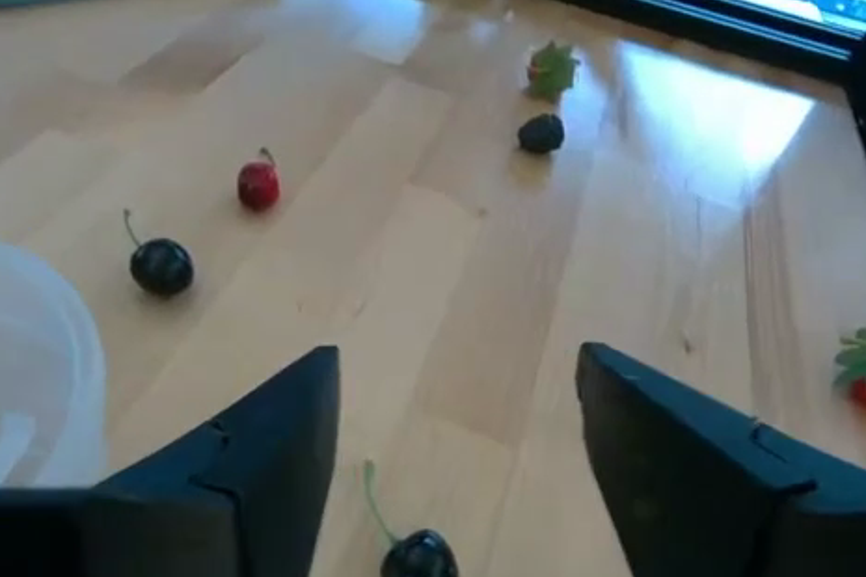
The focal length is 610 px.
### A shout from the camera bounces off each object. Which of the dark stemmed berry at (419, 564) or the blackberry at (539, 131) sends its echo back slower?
The blackberry.

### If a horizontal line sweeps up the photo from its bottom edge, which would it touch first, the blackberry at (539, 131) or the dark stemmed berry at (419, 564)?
The dark stemmed berry.

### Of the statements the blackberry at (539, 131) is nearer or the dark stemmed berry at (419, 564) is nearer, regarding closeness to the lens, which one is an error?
The blackberry is nearer.

